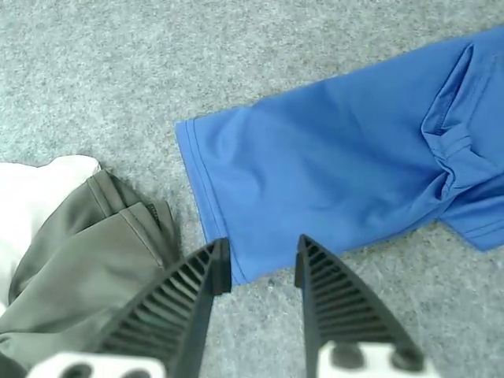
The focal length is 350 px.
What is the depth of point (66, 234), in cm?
28.5
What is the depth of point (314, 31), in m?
0.327
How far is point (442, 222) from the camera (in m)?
0.289
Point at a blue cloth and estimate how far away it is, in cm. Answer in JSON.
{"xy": [349, 161], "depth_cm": 29.3}
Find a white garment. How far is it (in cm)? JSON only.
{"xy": [32, 190], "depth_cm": 28.8}
